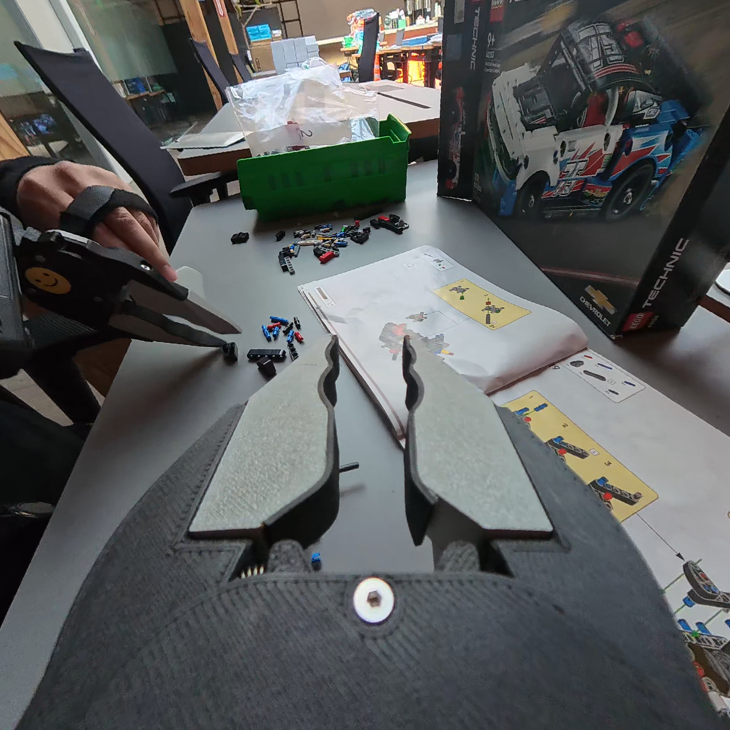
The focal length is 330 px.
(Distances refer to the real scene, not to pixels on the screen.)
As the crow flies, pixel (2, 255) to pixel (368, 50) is 354.5 centimeters.
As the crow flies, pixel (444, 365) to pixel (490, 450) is 3.9 centimeters.
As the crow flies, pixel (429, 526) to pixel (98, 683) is 5.7 centimeters.
